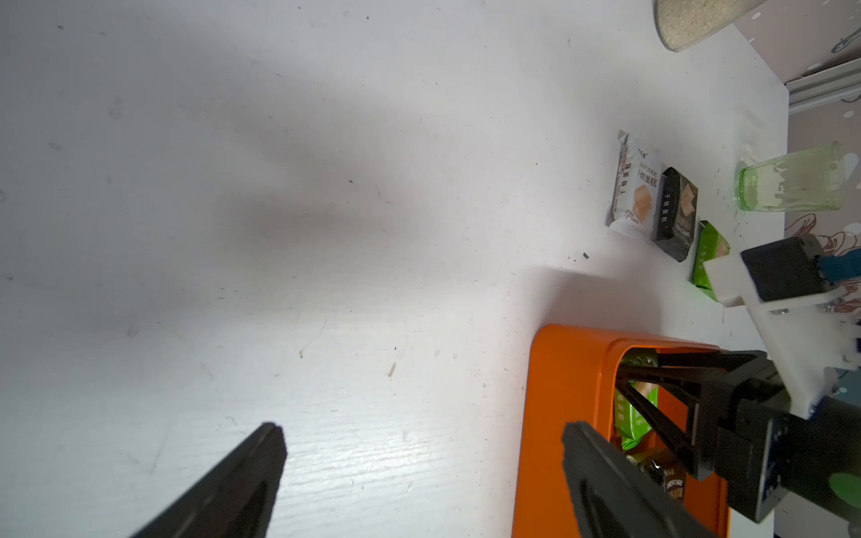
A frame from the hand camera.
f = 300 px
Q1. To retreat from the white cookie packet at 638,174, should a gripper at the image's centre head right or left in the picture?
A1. left

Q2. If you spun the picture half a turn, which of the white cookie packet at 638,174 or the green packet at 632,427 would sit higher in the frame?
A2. the green packet

